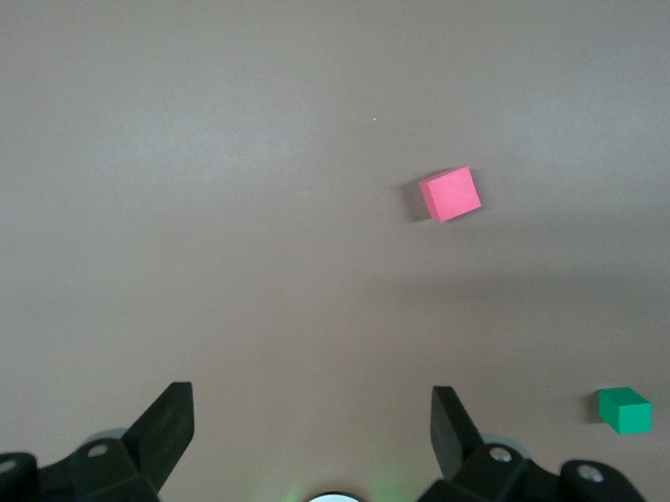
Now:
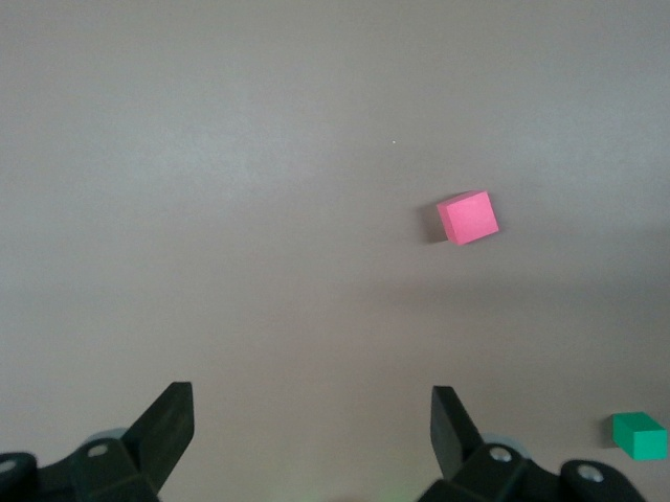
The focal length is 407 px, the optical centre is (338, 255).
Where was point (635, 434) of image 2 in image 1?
[621, 408]
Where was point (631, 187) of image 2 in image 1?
[614, 161]
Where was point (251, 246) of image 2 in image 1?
[232, 228]
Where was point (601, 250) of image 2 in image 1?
[585, 225]
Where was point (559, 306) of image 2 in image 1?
[544, 283]
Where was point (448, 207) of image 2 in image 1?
[430, 184]
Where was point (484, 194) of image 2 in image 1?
[465, 169]
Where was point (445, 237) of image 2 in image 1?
[428, 215]
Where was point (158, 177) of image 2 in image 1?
[135, 159]
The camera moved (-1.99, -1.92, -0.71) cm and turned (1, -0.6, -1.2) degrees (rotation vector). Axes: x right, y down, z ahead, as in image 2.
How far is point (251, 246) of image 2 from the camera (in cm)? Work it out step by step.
Same point in image 1: (232, 228)
Lens distortion: small
Without the rotation = (232, 228) rotated by (-1, 0.6, 1.2) degrees = (237, 233)
Shift in x = 237 − 251 = -14 px
Pixels from centre = 237 − 338 = -101 px
Depth = (focal length × move right − pixels from centre × move ahead) / shift = (407 × (-1.99) − (-101) × (-0.71)) / (-14) = (-809.93 − 71.71) / (-14) = -881.64 / (-14) = 63.0 cm
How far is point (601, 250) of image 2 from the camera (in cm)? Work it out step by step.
Same point in image 1: (585, 225)
Lens distortion: small
Without the rotation = (585, 225) rotated by (-1, 0.6, 1.2) degrees = (591, 237)
Shift in y = 237 − 250 = -13 px
Pixels from centre = 237 − 255 = -18 px
Depth = (focal length × move down − pixels from centre × move ahead) / shift = (407 × (-1.92) − (-18) × (-0.71)) / (-13) = (-781.44 − 12.78) / (-13) = -794.22 / (-13) = 61.1 cm
